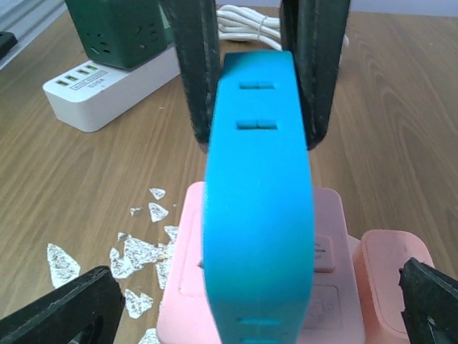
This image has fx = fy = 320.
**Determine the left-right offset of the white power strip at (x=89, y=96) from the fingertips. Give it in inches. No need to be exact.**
That's 5in to the left.

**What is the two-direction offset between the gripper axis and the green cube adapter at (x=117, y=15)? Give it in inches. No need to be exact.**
Shift 4in to the left and 3in up.

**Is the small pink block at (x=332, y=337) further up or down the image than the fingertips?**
The small pink block at (x=332, y=337) is further down in the image.

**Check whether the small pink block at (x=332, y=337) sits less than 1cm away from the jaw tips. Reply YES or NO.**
NO

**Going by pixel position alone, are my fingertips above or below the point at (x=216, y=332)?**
In the photo, the fingertips are above the point at (x=216, y=332).

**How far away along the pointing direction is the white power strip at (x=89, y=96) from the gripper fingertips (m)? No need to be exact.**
Approx. 0.18m.

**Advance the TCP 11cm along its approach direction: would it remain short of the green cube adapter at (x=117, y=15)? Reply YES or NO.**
YES

